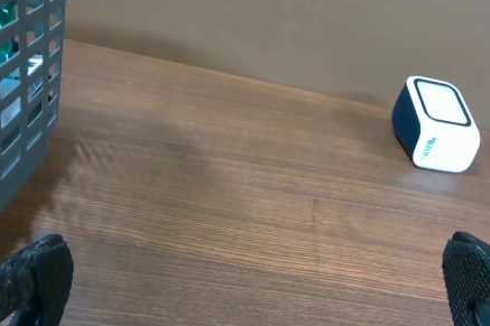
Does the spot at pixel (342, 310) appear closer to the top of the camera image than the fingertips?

no

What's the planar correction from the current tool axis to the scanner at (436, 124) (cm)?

23.2 right / 13.7 down

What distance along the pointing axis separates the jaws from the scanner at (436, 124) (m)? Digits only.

0.356

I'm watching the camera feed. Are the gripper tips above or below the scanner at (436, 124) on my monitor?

below

